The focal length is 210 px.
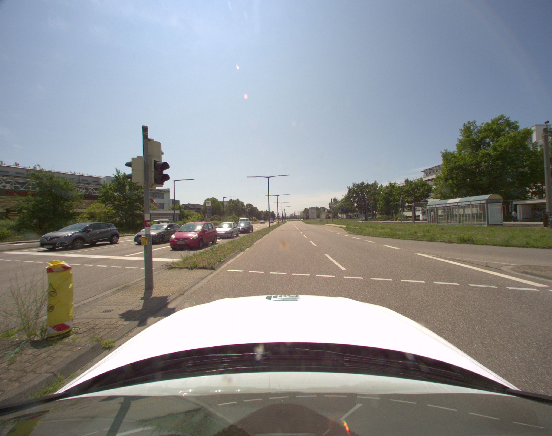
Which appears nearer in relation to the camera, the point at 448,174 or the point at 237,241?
the point at 237,241

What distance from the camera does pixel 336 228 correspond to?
103 ft

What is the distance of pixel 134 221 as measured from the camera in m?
4.75

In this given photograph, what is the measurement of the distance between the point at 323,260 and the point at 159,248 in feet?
31.3

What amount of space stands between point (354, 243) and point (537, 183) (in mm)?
37751

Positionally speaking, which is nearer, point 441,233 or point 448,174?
point 441,233

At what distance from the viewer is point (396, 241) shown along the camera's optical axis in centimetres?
1361

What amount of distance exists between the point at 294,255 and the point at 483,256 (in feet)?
23.4

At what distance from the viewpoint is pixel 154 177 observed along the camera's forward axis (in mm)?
4715

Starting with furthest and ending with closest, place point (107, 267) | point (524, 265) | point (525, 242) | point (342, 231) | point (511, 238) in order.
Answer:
point (342, 231), point (511, 238), point (525, 242), point (107, 267), point (524, 265)

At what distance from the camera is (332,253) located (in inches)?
366

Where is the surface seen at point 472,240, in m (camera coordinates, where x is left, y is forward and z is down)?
(-11.01, 11.84, 1.33)

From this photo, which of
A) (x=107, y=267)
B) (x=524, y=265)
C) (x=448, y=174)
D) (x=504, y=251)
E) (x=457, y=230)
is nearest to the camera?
(x=524, y=265)

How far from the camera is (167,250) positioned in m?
11.5

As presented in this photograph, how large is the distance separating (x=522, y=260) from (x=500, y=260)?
667 millimetres

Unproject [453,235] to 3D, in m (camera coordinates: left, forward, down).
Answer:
(-12.49, 14.88, 1.34)

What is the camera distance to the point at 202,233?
11977 millimetres

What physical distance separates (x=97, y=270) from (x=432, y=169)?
7427 centimetres

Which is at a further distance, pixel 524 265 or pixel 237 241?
pixel 237 241

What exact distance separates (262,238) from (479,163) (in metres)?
33.7

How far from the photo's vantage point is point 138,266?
7.25 metres

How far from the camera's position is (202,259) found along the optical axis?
24.2ft

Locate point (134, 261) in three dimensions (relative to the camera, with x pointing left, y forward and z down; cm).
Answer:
(573, 815, 173)
